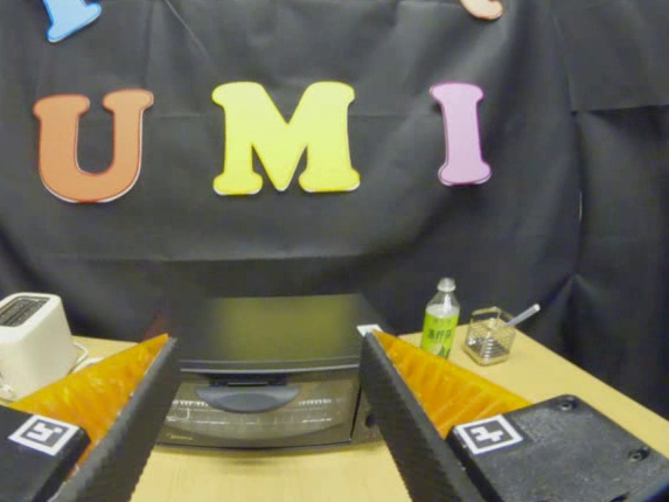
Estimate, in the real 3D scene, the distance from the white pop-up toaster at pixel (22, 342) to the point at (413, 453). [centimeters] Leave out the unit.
56
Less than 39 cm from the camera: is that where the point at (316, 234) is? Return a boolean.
False
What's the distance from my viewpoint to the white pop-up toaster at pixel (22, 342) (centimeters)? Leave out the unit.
39
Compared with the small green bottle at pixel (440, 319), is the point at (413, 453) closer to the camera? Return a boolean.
True
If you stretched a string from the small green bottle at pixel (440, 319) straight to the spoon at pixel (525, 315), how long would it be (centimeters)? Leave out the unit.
17
